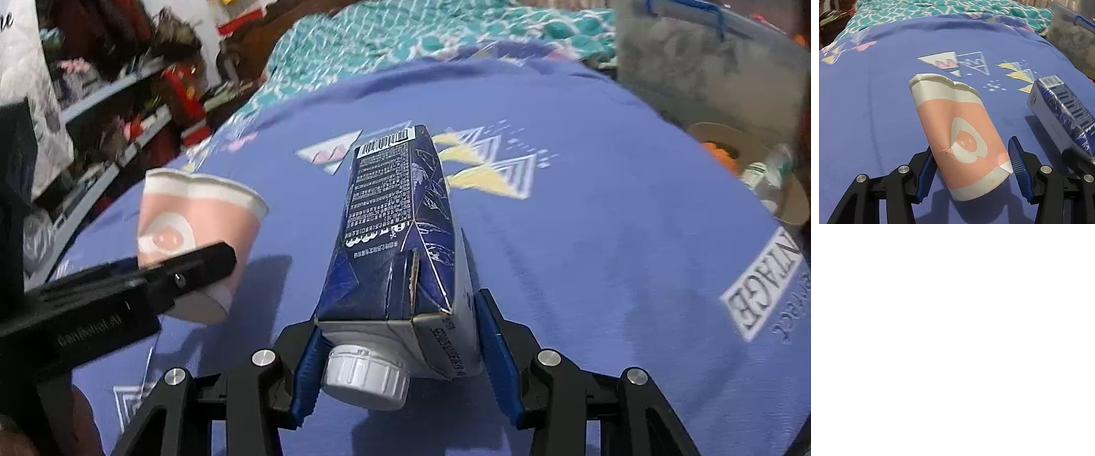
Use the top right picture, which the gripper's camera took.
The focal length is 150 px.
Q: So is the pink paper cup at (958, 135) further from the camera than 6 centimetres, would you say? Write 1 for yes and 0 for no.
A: 1
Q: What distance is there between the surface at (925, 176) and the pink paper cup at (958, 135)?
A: About 3.3 centimetres, straight-line.
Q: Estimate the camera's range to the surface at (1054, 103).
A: Depth: 14.0 centimetres.
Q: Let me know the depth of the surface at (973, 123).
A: The camera is 10.7 centimetres from the surface at (973, 123).
